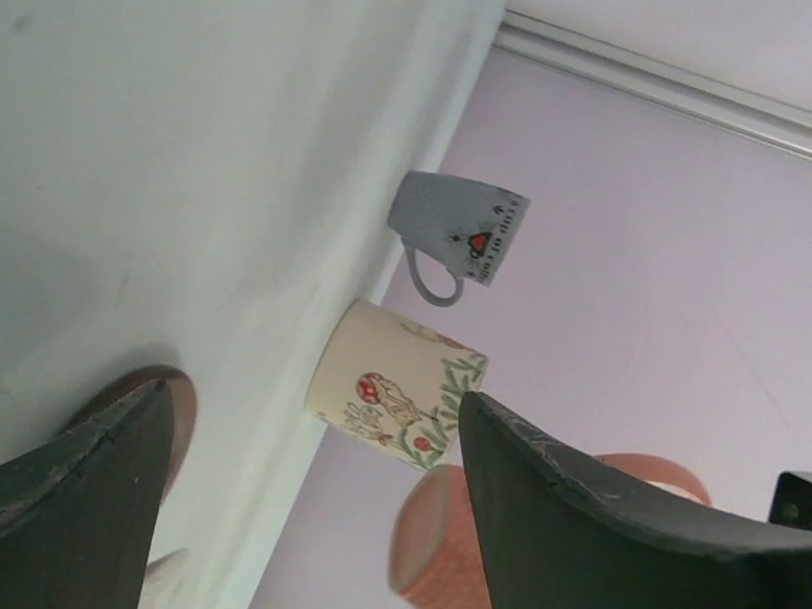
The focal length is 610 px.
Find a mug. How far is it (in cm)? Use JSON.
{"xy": [396, 372], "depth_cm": 43.7}
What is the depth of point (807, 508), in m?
0.332
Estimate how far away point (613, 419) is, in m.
0.632
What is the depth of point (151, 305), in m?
0.167
